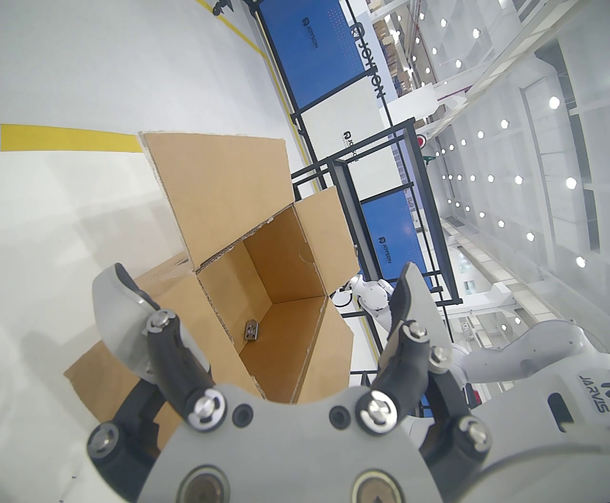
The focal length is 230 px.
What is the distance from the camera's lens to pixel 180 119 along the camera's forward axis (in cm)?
135.1

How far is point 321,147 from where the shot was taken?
3050 mm

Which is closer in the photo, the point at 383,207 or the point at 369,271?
the point at 369,271

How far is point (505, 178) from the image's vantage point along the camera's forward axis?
425.6cm

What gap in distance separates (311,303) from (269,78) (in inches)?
125.96

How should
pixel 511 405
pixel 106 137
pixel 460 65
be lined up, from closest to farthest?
1. pixel 511 405
2. pixel 106 137
3. pixel 460 65

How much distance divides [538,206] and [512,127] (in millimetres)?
1486

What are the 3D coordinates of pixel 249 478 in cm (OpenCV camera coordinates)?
(-0.9, 4.9, 4.7)

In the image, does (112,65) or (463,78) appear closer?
(112,65)

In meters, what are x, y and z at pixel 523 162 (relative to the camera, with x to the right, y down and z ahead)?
(4.158, -1.663, 3.776)

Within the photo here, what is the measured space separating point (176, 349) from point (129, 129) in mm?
1370

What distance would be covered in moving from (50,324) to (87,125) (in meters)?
1.074

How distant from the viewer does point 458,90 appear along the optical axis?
12.225 ft

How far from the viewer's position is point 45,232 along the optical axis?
240 mm

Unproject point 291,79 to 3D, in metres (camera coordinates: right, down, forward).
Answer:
(0.002, -2.351, 2.958)

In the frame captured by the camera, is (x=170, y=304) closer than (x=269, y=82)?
Yes

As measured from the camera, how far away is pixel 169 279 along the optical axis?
0.683 feet

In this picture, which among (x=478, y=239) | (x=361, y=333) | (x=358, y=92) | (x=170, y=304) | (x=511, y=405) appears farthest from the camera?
(x=478, y=239)

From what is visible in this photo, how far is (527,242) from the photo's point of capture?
13.722 feet

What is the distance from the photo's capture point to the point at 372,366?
3.102 meters

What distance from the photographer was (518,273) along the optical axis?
4.398 meters

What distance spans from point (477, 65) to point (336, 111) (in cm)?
288.1

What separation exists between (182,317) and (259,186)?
19.9cm
